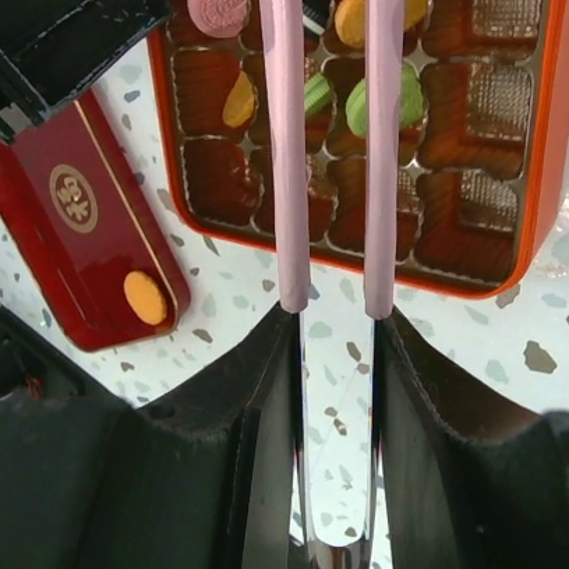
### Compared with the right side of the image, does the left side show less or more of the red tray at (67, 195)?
more

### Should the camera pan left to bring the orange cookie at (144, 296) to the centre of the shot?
yes

